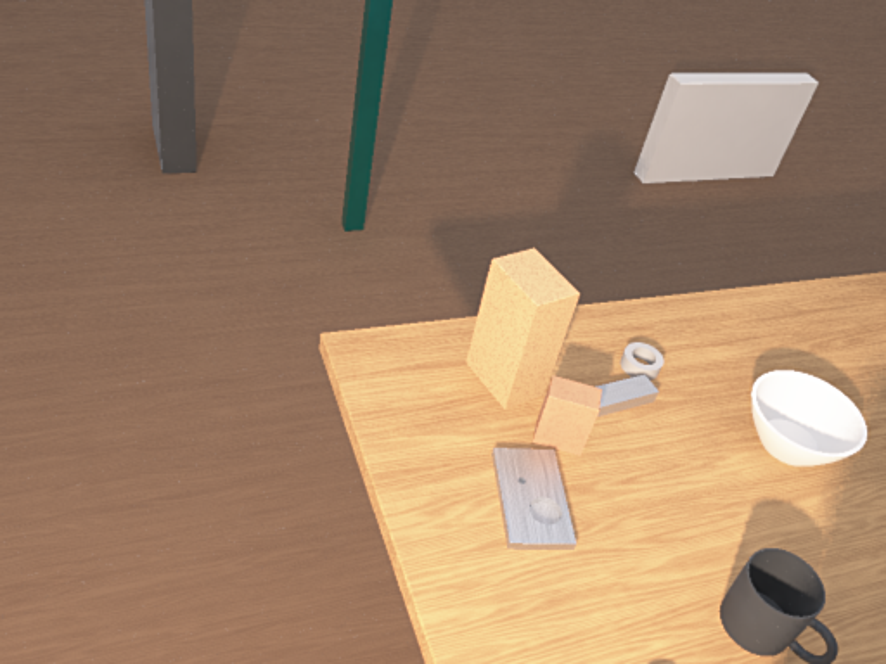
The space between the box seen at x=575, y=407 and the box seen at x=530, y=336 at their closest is 3.1 cm.
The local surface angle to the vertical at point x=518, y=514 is 90°.
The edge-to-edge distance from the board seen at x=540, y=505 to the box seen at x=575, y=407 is 1.2 cm.
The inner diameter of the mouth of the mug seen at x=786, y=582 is 7.3 cm.
